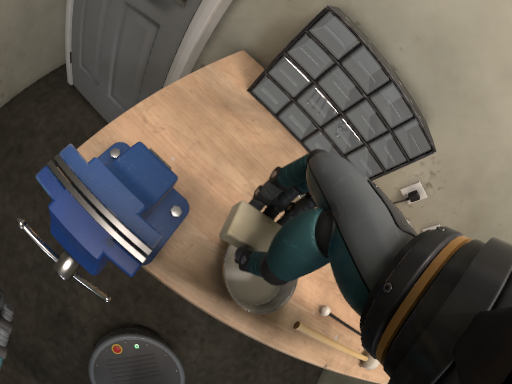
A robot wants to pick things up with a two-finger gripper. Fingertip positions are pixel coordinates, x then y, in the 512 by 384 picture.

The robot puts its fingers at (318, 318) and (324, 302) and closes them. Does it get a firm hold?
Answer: Yes

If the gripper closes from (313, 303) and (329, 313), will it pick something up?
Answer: Yes

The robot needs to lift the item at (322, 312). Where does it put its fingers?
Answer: [[320, 319], [322, 301]]

